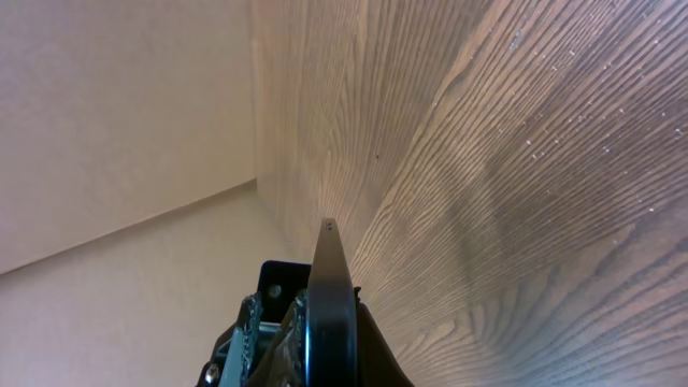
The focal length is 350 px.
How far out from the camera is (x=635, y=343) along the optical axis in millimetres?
241

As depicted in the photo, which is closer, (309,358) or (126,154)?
(309,358)

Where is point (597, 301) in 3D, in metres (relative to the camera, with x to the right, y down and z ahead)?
(0.187, 0.080, 0.253)

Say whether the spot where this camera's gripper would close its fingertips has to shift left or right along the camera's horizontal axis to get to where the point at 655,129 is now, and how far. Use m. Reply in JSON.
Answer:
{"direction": "right", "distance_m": 0.169}

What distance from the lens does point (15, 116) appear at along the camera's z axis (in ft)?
1.604

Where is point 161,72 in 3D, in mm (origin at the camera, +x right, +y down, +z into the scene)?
(-288, -193, 557)

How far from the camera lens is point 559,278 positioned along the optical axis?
0.272 meters

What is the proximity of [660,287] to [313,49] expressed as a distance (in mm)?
407

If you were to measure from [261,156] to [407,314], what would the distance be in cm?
50.2

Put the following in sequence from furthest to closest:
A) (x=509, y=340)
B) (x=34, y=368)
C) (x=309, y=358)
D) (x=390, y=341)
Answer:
(x=34, y=368) > (x=390, y=341) > (x=509, y=340) > (x=309, y=358)

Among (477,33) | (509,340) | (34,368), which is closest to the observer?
(477,33)

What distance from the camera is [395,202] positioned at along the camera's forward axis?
1.394ft

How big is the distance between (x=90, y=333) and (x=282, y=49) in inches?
29.32

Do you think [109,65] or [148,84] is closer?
[109,65]

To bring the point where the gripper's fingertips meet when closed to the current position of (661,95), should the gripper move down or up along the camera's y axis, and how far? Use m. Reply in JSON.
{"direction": "up", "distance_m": 0.085}

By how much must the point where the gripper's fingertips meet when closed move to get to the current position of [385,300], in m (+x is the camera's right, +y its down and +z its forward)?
(0.072, 0.139, 0.468)

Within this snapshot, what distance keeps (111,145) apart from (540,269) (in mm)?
674

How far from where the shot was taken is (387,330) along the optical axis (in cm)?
60.3

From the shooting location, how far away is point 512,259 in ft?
1.004

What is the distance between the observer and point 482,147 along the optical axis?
0.285 m

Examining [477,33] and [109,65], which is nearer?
[477,33]

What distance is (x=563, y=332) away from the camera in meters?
0.289

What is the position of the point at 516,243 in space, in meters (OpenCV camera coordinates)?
(0.149, 0.043, 0.294)

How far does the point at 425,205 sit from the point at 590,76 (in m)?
0.203

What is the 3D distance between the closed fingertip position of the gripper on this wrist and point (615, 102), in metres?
0.204

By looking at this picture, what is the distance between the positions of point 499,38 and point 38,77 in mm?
568

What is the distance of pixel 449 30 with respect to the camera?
267 mm
